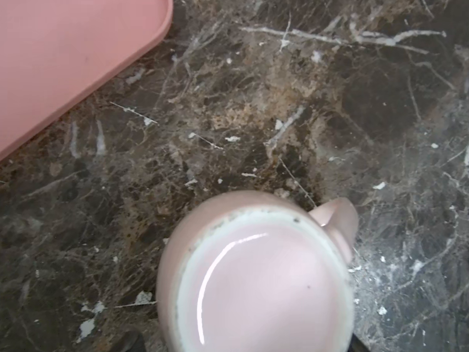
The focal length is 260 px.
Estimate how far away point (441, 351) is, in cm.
18.0
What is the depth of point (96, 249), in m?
0.165
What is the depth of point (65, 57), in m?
0.177
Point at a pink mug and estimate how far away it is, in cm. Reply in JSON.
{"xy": [255, 293], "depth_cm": 7.1}
